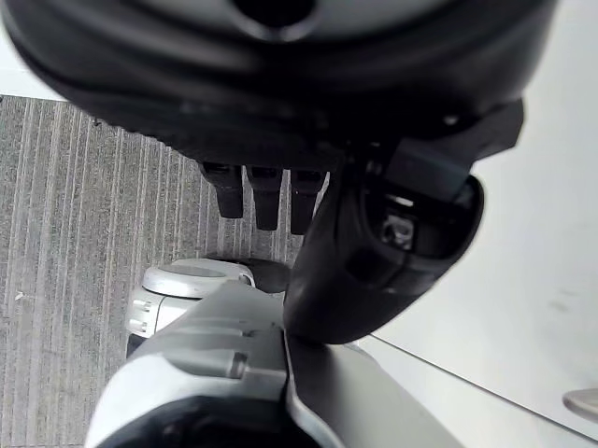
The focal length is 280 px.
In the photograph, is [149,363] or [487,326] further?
[487,326]

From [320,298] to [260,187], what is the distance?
8.1 cm

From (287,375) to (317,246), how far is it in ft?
0.10

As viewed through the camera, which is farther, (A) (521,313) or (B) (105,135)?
(B) (105,135)

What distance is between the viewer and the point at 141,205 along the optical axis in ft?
1.91

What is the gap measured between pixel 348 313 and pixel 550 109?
0.23 meters

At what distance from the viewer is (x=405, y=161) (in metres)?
0.05

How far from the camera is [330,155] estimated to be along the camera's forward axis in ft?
0.20

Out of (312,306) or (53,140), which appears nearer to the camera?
(312,306)

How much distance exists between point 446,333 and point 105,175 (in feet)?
2.18

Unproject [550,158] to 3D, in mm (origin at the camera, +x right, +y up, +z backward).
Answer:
(163, 52, -193)

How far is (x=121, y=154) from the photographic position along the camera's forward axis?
1.910ft

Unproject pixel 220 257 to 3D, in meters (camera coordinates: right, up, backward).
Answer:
(-0.195, -0.049, -0.599)

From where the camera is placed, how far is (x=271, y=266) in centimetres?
60.7

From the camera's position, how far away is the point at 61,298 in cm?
54.9

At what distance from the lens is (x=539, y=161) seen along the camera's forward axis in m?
0.20

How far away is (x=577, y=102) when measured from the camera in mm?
175
